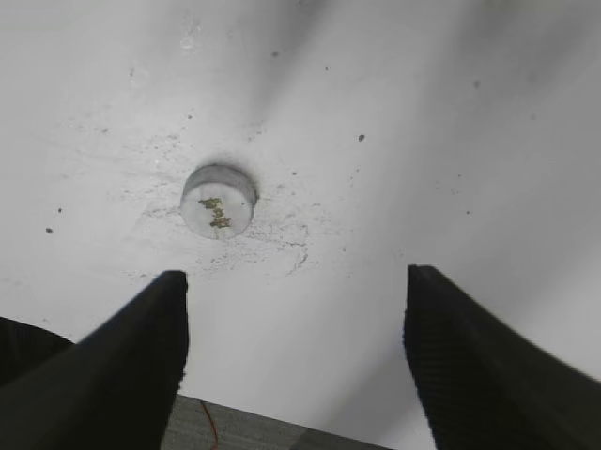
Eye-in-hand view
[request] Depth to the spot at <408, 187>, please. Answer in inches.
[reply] Approximately 7.4 in
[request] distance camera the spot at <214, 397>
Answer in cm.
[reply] Approximately 27.3 cm
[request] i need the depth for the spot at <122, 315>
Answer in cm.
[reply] Approximately 9.2 cm
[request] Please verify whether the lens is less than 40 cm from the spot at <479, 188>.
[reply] Yes
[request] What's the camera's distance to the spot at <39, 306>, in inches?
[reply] Approximately 9.0 in
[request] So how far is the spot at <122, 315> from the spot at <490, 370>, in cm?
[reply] Approximately 6.9 cm
